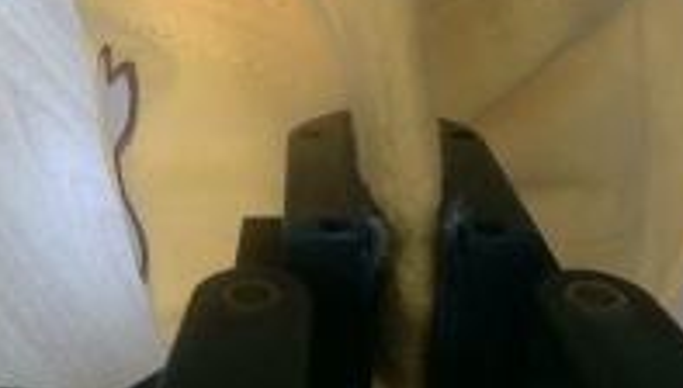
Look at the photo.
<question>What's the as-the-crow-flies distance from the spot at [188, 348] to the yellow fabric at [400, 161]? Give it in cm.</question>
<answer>3.5 cm.</answer>
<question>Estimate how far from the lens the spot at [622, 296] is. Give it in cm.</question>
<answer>7.5 cm.</answer>
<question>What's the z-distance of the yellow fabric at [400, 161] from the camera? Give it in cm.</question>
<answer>8.8 cm.</answer>
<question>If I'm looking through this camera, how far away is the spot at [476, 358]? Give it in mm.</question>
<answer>83 mm.</answer>
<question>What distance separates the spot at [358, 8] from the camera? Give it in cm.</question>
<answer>8.6 cm.</answer>
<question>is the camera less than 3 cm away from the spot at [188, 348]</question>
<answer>Nope.</answer>
